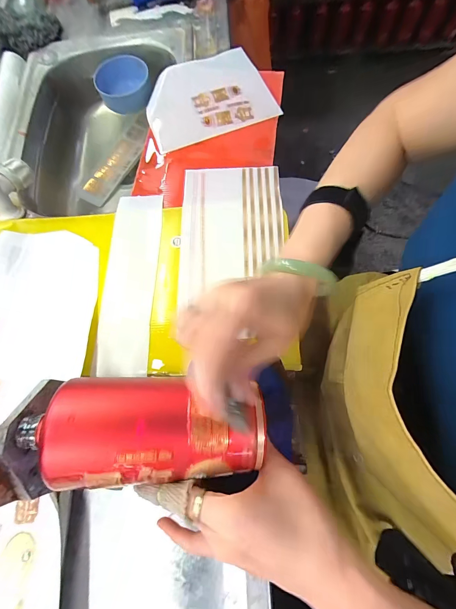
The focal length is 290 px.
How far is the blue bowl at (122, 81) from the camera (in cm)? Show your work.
Edge pixels: (122, 54), (122, 115)
True size ≈ 12.9 cm
Apparent size = 115 - 54 = 61 px
Depth = focal length × true size / apparent size = 290 × 12.9 / 61 = 61.3 cm
